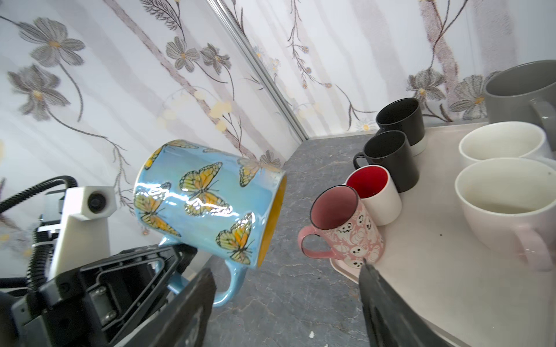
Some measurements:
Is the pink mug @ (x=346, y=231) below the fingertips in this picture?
no
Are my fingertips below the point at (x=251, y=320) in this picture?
no
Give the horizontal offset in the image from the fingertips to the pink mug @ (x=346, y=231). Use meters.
right by 0.094 m
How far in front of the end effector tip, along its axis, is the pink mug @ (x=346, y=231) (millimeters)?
159 mm
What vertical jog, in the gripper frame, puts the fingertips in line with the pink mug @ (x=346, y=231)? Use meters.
down by 0.125 m
